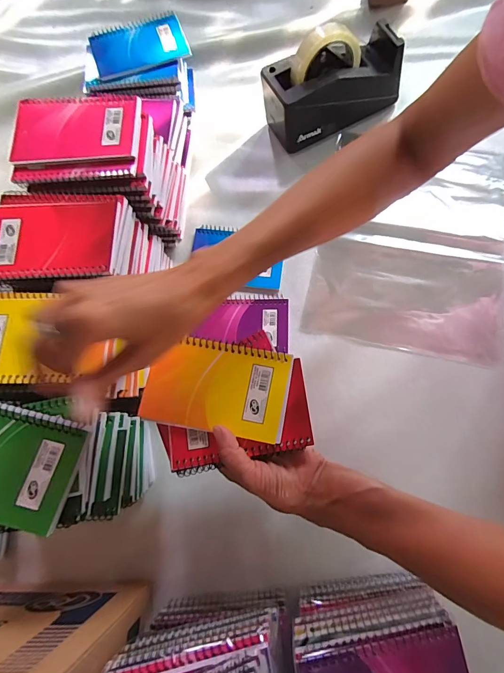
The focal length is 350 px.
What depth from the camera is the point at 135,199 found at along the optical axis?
41.1cm

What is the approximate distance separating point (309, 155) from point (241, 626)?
583 mm

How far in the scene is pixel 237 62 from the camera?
22.97 inches

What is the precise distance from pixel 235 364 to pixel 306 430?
0.089 meters

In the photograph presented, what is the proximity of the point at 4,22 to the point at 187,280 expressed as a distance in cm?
77.6

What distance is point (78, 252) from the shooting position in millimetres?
369

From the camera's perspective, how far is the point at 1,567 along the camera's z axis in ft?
1.493

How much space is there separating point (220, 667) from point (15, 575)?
0.290 m

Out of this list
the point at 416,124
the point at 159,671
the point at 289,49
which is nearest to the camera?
the point at 416,124

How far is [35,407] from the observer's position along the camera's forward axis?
13.09 inches

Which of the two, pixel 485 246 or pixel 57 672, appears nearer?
pixel 57 672

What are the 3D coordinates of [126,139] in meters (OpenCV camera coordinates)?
(-0.131, -0.217, 0.396)

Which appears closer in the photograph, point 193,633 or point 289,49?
point 193,633

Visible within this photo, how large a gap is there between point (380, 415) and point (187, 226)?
374mm

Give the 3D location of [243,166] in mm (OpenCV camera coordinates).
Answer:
(-7, -265, 531)

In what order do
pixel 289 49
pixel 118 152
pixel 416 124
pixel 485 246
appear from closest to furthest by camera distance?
1. pixel 416 124
2. pixel 118 152
3. pixel 485 246
4. pixel 289 49

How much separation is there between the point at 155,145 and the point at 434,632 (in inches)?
21.66

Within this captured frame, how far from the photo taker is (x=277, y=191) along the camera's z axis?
1.696ft

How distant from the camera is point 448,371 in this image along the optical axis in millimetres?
416

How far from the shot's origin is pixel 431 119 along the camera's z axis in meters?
0.255

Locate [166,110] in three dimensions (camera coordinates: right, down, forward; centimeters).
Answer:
(-11.1, -31.4, 48.8)

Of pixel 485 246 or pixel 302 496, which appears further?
pixel 485 246

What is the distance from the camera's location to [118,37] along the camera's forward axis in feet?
1.729
